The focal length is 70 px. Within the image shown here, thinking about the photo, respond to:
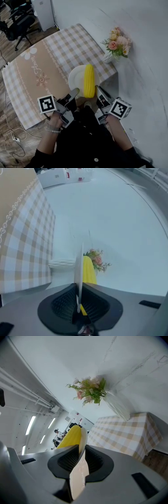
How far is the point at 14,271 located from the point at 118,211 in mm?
989

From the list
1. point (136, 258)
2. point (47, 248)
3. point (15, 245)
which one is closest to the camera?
point (15, 245)

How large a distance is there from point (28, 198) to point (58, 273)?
0.500 m

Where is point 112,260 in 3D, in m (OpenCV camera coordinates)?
(0.218, 0.061, 0.503)

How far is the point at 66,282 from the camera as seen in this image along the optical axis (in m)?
0.440

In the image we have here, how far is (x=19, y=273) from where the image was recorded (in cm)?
18.3

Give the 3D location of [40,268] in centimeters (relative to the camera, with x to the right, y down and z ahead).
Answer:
(-23.9, 9.3, 32.6)

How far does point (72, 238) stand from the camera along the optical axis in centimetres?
55.1

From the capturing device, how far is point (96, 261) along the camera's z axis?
35.0 cm

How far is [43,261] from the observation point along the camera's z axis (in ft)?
1.187

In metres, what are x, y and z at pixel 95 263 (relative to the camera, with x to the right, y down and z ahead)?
(0.061, 0.061, 0.352)

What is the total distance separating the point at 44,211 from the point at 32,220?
0.522ft

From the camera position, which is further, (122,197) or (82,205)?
(122,197)

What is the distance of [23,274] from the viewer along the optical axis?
0.200 m

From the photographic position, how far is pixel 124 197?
808 millimetres

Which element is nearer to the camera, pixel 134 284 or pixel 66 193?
pixel 134 284

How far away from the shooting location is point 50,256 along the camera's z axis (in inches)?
18.48

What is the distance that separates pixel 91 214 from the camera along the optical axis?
64.5 centimetres

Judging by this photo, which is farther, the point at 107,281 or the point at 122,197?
the point at 122,197

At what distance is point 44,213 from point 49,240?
19.9 cm

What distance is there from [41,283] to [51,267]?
0.458ft

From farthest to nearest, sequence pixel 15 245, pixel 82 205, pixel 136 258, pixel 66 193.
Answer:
pixel 66 193, pixel 82 205, pixel 136 258, pixel 15 245

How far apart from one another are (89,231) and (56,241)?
0.303 m
